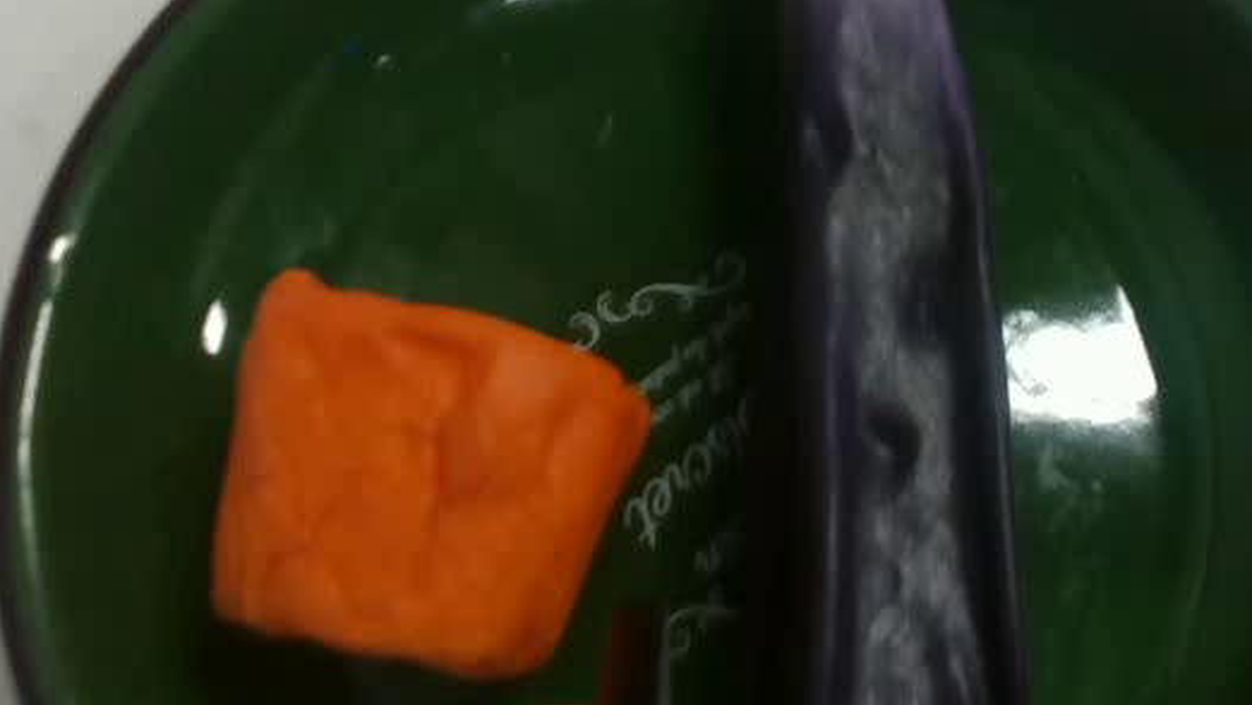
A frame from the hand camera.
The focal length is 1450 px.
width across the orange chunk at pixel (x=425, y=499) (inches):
2.0
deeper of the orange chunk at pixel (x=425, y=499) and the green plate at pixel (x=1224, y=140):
green plate
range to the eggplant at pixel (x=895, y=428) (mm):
206
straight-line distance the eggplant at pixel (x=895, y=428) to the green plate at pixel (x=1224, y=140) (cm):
9.2
